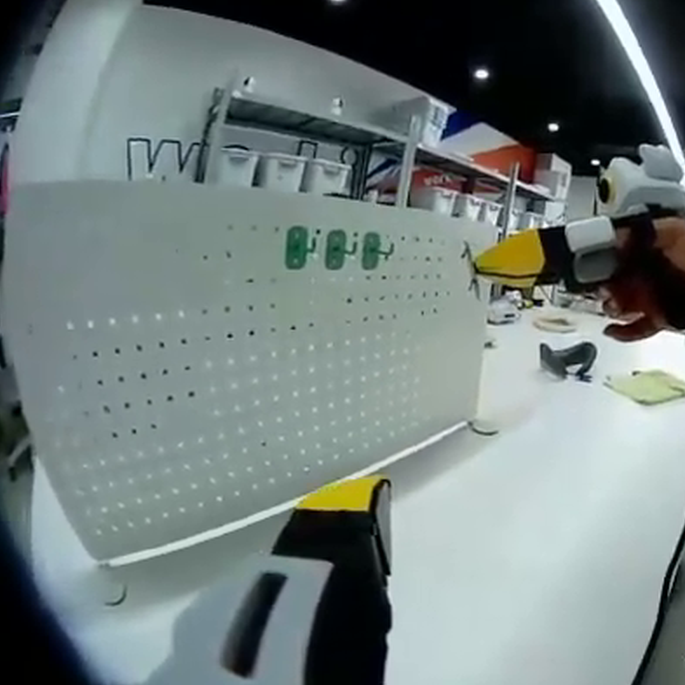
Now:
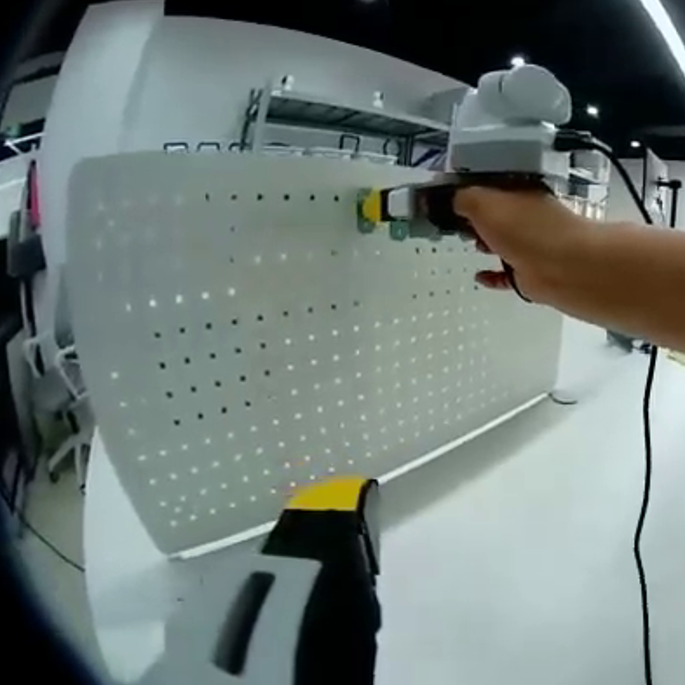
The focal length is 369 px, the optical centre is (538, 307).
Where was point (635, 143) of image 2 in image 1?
[595, 161]
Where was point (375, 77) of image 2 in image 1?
[335, 82]
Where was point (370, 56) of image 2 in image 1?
[336, 61]
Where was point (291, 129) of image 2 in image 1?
[250, 132]
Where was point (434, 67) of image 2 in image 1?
[396, 74]
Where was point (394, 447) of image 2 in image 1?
[314, 468]
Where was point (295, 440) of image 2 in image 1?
[219, 457]
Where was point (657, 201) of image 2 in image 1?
hidden
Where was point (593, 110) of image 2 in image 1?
[554, 126]
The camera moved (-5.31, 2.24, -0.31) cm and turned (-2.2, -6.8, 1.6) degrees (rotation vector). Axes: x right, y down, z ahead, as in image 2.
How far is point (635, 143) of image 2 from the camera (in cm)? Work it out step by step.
In image 1: (595, 161)
Lens distortion: too large to triangulate
Estimated depth ≈ 528.5 cm
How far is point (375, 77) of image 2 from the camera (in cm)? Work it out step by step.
In image 1: (335, 82)
Lens distortion: too large to triangulate
Estimated depth ≈ 245.7 cm
